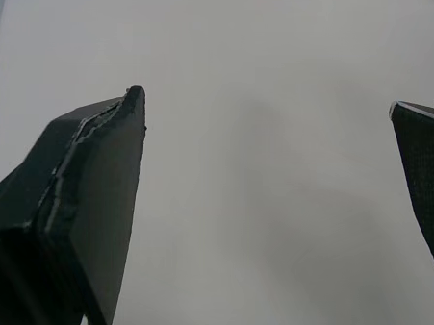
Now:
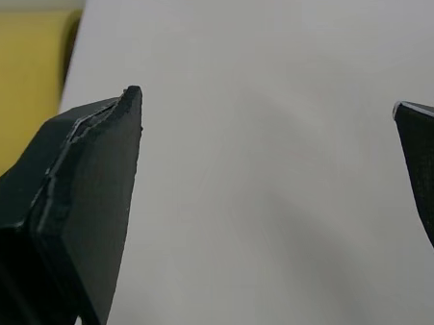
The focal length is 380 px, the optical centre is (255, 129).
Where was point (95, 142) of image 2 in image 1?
on the gripper
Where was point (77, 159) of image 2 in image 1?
on the gripper
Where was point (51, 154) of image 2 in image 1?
on the gripper
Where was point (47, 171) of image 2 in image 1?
on the gripper
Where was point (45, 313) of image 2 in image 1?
on the gripper
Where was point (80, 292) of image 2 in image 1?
on the gripper
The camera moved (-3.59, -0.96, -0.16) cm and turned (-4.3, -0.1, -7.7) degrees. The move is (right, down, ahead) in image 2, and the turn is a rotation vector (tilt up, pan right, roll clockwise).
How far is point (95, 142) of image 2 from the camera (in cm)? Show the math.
Match in image 1: it moves with the camera, so can't triangulate
Estimated depth ≈ 6.5 cm
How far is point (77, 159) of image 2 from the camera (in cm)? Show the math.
Match in image 1: it moves with the camera, so can't triangulate
Estimated depth ≈ 6.0 cm
